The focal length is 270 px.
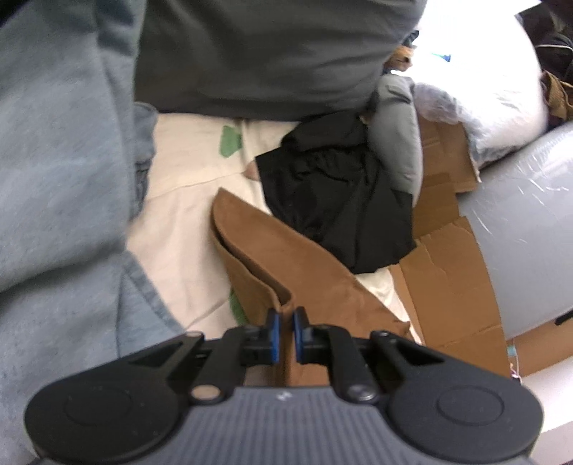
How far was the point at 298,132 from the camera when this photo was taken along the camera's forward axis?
327 millimetres

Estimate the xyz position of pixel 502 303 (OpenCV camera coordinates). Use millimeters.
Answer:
(537, 131, 486)

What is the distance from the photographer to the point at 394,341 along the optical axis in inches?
3.27

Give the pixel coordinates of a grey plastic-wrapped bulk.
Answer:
(519, 233)

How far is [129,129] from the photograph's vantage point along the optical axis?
0.129 metres

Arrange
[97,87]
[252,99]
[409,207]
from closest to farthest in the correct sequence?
[97,87] < [252,99] < [409,207]

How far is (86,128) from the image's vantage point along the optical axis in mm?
102

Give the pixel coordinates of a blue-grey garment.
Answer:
[53, 178]

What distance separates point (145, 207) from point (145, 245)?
0.037 m

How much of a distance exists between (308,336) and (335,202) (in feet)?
0.896

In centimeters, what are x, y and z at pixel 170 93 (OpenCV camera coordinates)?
(-12.7, -17.4, 23.7)

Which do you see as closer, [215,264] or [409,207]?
[215,264]

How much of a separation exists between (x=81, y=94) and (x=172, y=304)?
16.7 centimetres

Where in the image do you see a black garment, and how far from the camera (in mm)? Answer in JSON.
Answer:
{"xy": [332, 193], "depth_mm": 351}

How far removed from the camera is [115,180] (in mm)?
116

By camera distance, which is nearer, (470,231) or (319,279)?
(319,279)

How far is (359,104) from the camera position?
35.7cm

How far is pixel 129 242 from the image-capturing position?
0.190 m

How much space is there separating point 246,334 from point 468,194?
623 mm

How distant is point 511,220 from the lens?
459 millimetres
